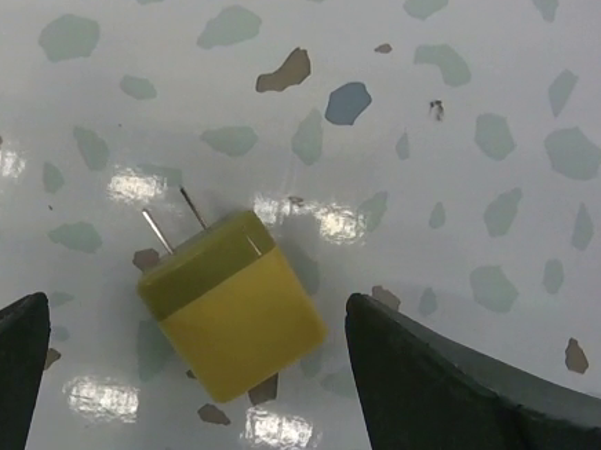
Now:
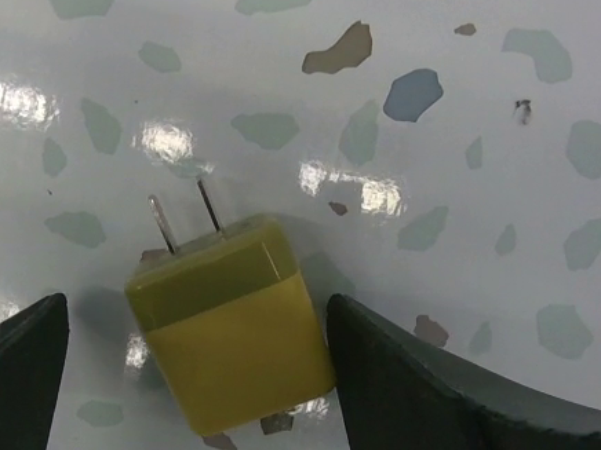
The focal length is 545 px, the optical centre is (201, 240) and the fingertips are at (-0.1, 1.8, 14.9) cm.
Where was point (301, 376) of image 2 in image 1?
[293, 337]
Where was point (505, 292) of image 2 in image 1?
[441, 260]
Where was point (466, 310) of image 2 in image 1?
[412, 278]
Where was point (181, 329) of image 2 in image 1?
[187, 312]
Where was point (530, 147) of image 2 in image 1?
[446, 138]
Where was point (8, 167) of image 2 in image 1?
[13, 189]
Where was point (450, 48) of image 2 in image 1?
[372, 64]
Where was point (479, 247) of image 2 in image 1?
[415, 223]
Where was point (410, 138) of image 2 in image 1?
[349, 138]
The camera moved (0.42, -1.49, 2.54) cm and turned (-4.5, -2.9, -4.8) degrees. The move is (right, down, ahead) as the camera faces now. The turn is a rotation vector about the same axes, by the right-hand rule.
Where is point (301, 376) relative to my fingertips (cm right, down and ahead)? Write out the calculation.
Match in image 1: (293, 337)
Lens distortion: small
Without the rotation = (293, 337) rotated by (4.5, 2.9, 4.8) degrees = (314, 303)
Parallax in y = 303 - 376 = -73 px
Pixels from centre = 303 - 240 = 63 px
Depth = (focal length * move down - pixels from centre * move ahead) / parallax = (545 * (-1.49) - 63 * 2.54) / (-73) = (-812.05 - 160.02) / (-73) = -972.07 / (-73) = 13.3 cm
Right of the camera = (x - centre x) * depth / focal length = (301 - 201) * 13.3 / 545 = 2.4 cm
Down from the camera = (y - centre y) * depth / focal length = (376 - 240) * 13.3 / 545 = 3.3 cm
Offset = (right, down, depth) - fingertips = (2.4, 3.3, 13.3) - (-0.1, 1.8, 14.9) = (2.5, 1.5, -1.6) cm
Would the fingertips close on that exact spot? maybe
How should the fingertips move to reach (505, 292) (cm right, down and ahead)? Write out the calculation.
Match in image 1: (441, 260)
Lens distortion: small
Without the rotation = (441, 260) rotated by (4.5, 2.9, 4.8) degrees = (474, 239)
Parallax in y = 239 - 292 = -53 px
Pixels from centre = 239 - 240 = -1 px
Depth = (focal length * move down - pixels from centre * move ahead) / parallax = (545 * (-1.49) - (-1) * 2.54) / (-53) = (-812.05 - (-2.54)) / (-53) = -809.51 / (-53) = 15.3 cm
Right of the camera = (x - centre x) * depth / focal length = (505 - 201) * 15.3 / 545 = 8.5 cm
Down from the camera = (y - centre y) * depth / focal length = (292 - 240) * 15.3 / 545 = 1.5 cm
Offset = (right, down, depth) - fingertips = (8.5, 1.5, 15.3) - (-0.1, 1.8, 14.9) = (8.6, -0.3, 0.4) cm
Would the fingertips close on that exact spot? no
